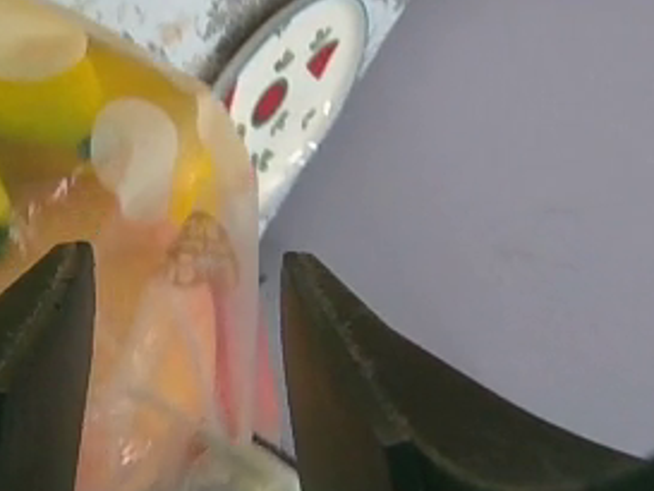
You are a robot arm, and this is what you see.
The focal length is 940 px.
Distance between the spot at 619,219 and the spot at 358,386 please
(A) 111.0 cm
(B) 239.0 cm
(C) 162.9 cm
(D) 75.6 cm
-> D
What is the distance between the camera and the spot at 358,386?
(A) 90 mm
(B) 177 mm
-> A
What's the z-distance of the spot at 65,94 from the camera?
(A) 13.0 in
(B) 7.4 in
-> B
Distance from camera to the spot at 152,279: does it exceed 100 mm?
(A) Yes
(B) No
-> A
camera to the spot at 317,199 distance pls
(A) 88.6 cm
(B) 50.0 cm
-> A
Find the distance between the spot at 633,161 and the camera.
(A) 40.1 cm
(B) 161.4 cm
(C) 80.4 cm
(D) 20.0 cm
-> C
